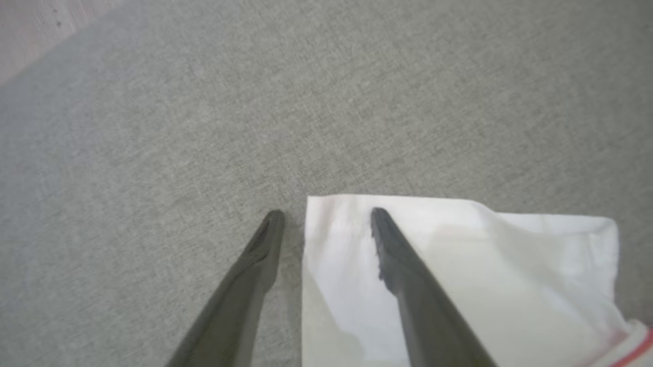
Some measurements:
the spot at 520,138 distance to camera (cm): 9.8
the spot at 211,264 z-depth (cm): 10.3
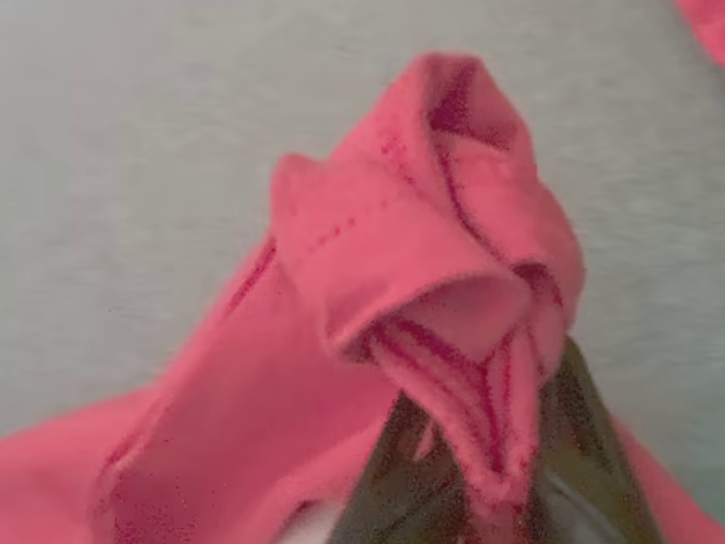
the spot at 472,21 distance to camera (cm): 22.3
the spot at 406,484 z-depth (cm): 8.1
